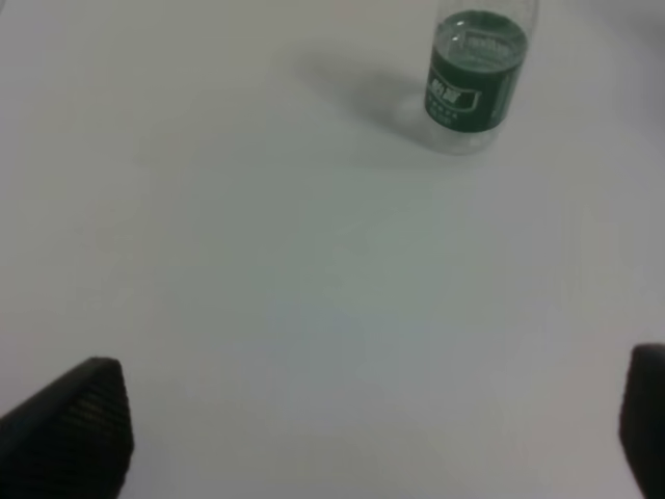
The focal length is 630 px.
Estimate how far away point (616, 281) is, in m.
0.376
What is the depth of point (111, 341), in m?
0.342
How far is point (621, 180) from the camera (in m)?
0.427
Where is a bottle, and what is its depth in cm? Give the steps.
Position in the image: (481, 35)
Endpoints: (430, 67), (516, 80)
Size in pixels = sqrt((516 - 430)^2 + (80 - 67)^2) = 87 px
True size: about 5.3 cm
Distance = focal length * true size / size in pixels = 630 * 5.3 / 87 = 38.4 cm
